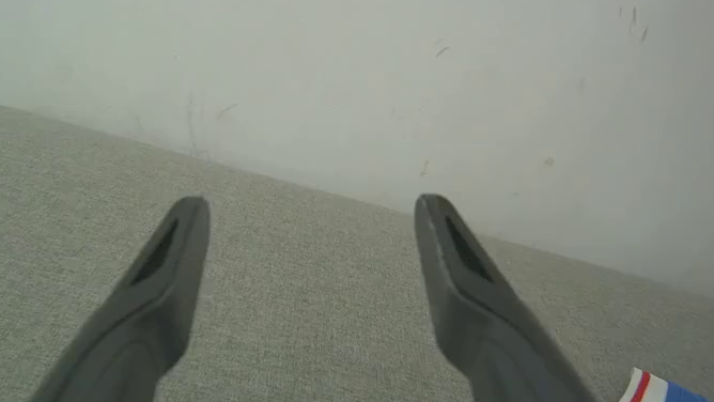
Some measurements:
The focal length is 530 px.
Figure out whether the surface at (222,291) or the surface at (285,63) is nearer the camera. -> the surface at (222,291)
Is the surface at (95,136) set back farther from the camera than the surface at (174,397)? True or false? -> true
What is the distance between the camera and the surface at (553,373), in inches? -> 2.7 inches
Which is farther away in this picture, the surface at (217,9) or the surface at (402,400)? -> the surface at (217,9)
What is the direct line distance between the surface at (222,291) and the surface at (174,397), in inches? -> 2.8 inches
